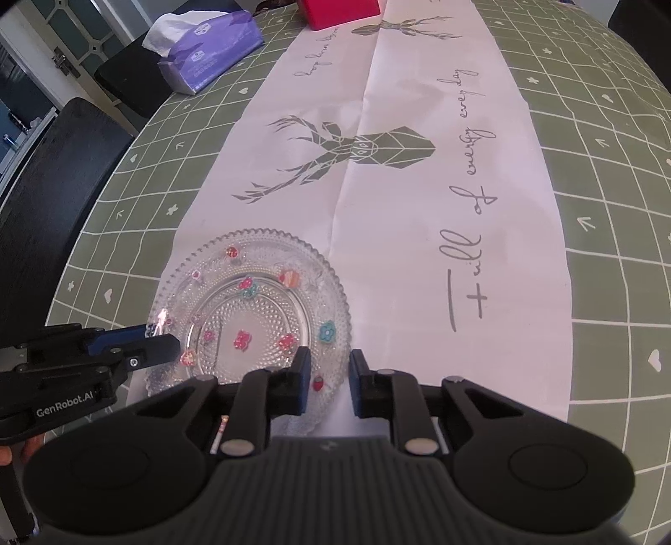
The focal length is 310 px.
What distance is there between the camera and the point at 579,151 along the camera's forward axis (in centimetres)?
18.5

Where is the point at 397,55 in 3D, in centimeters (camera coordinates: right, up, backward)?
(7.8, 26.4, -29.1)

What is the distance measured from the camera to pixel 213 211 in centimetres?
25.3

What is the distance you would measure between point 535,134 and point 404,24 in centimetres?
28.9

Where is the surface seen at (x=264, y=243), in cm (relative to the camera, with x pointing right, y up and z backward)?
(-4.5, 2.7, -21.3)

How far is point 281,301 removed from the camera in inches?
7.84

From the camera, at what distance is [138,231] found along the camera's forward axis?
278 mm

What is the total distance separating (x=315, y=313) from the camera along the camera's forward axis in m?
0.187

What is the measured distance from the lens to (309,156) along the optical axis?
24.9cm

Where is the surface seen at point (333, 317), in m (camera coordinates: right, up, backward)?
(0.002, -0.020, -0.181)

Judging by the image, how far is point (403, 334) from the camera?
17.1 centimetres

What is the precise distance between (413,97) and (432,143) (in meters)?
0.069

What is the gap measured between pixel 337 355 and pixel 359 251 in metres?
0.069

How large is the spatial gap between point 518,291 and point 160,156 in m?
0.397

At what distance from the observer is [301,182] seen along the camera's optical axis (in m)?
0.238

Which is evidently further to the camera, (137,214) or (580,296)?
(137,214)

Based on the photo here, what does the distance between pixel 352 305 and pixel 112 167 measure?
449 mm

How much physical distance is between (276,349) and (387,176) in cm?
14.3

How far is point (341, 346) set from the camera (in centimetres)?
17.1

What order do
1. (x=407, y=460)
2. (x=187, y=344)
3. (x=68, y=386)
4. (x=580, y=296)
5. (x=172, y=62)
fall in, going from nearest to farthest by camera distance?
(x=407, y=460)
(x=68, y=386)
(x=580, y=296)
(x=187, y=344)
(x=172, y=62)

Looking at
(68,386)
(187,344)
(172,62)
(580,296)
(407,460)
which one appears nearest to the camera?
(407,460)

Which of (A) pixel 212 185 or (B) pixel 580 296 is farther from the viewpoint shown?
(A) pixel 212 185

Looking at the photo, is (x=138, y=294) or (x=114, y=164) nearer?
(x=138, y=294)
